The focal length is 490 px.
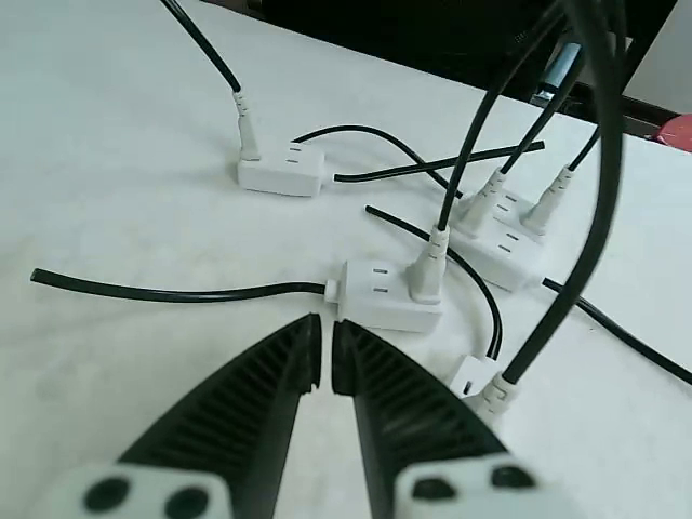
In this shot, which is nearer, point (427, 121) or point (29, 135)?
point (29, 135)

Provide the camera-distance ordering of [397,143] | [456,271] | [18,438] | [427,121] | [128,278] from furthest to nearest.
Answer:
[427,121] → [397,143] → [456,271] → [128,278] → [18,438]

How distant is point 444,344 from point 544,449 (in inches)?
2.43

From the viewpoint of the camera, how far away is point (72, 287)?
22.1 centimetres

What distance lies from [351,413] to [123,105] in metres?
0.262

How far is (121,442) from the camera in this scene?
186mm

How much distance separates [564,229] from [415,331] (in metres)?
0.140

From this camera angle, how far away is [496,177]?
24.6cm

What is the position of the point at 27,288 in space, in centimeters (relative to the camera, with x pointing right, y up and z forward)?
(-15.1, -1.3, 22.4)

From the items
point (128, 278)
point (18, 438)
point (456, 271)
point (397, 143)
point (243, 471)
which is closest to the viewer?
point (243, 471)

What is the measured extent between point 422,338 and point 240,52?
0.299m

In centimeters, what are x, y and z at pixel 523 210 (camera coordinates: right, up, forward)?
(10.0, 3.0, 29.0)

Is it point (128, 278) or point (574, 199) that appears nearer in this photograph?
point (128, 278)

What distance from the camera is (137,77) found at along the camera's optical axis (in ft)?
1.175

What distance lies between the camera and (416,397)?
98 millimetres

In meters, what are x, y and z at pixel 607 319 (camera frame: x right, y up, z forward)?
(0.134, -0.032, 0.261)

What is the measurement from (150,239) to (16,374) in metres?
0.087

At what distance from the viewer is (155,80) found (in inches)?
14.14

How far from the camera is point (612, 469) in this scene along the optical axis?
209 mm

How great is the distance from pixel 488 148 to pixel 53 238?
28.7 centimetres

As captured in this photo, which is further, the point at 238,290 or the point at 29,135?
the point at 29,135

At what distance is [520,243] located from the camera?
0.892 feet

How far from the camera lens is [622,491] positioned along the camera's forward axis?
0.667 ft
